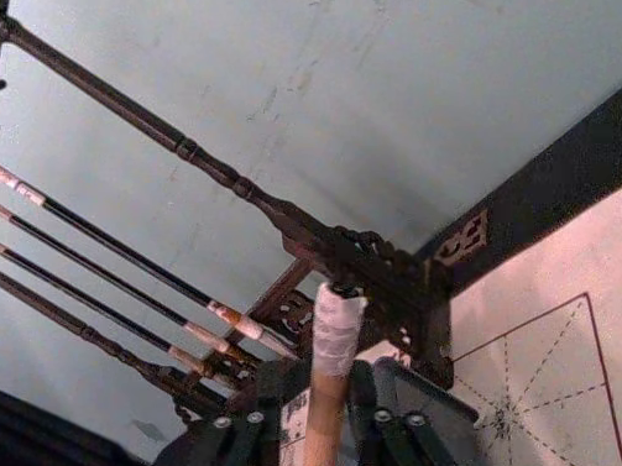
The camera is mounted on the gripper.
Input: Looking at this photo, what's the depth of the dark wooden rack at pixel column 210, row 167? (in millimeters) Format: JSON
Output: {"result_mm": 288}
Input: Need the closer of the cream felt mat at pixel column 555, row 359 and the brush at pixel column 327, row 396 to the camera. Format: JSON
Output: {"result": "brush"}
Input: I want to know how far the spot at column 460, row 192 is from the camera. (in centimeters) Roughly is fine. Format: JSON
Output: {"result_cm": 39}
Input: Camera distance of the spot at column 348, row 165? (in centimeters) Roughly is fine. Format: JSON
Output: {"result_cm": 40}
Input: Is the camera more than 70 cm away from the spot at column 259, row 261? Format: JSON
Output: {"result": false}
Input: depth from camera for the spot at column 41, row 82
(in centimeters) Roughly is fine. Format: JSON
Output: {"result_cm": 42}
